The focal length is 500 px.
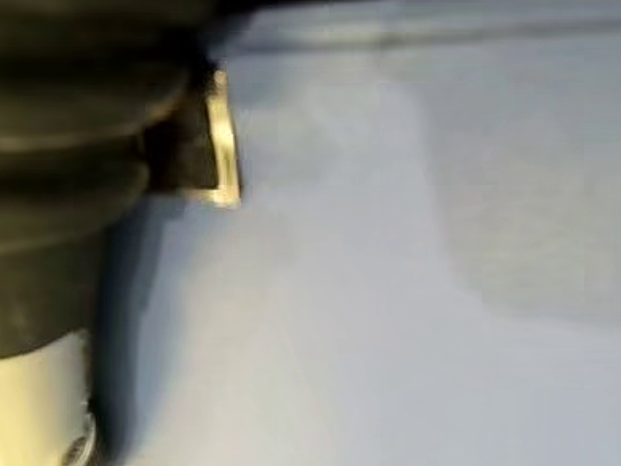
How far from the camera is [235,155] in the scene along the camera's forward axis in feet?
0.25

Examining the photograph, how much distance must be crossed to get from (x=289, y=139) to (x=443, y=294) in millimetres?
30

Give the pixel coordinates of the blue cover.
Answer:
[454, 359]

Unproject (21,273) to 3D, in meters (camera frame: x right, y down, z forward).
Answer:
(-0.042, 0.006, 0.069)

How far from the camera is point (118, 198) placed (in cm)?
7.1

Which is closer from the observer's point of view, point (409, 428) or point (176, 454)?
point (409, 428)

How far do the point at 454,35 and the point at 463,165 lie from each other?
0.01 metres

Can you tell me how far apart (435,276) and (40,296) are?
0.06m

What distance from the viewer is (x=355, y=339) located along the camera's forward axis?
0.08m

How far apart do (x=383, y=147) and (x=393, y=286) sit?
19 millimetres

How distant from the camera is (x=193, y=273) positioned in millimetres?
86

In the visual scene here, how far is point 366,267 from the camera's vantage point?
7.3 centimetres

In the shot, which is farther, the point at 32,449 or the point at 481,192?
the point at 32,449

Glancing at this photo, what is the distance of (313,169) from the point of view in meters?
0.07

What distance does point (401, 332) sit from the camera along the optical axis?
0.242ft

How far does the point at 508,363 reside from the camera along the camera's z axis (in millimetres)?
68

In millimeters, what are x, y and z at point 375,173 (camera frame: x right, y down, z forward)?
(9, -8, 70)
